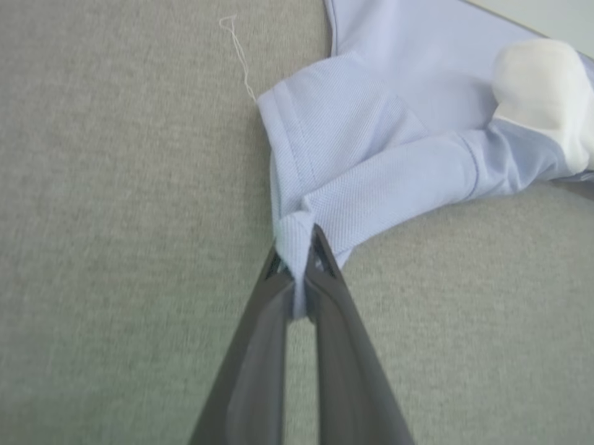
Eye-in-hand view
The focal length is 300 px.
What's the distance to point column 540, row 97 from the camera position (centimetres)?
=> Its depth is about 18.0 cm.
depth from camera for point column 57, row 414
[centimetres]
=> Its depth is about 10.2 cm.
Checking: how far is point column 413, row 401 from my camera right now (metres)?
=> Looks like 0.141 m.
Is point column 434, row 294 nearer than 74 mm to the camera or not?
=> nope
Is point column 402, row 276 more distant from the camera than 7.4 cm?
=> yep
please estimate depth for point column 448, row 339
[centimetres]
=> Its depth is about 15.4 cm.
